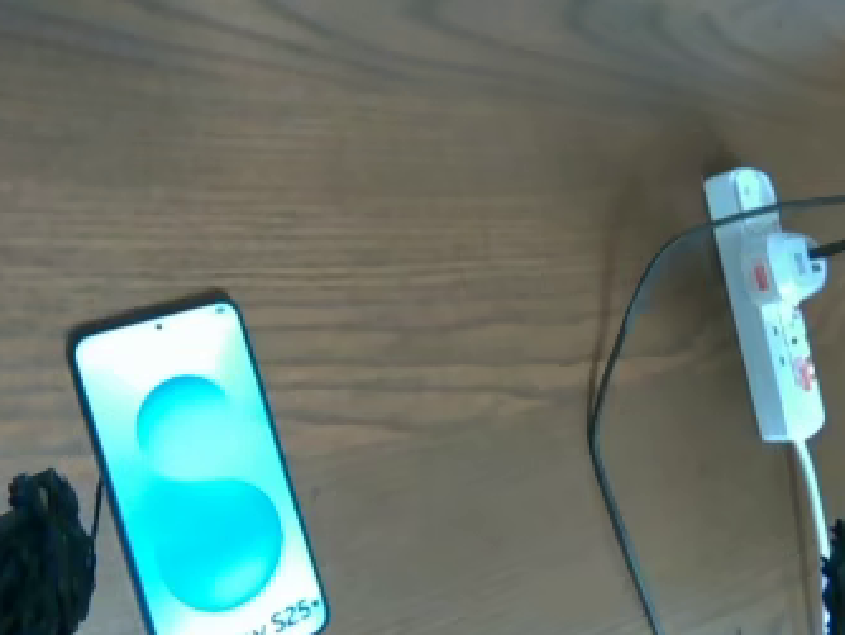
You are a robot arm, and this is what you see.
Teleop check — nudging the hand 20 inches forward, would it still be short of the phone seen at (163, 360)? Answer: No
How big is the sideways gap from the hand to the phone, and which way? Tell me briefly. Answer: Close to 5.1 inches left.
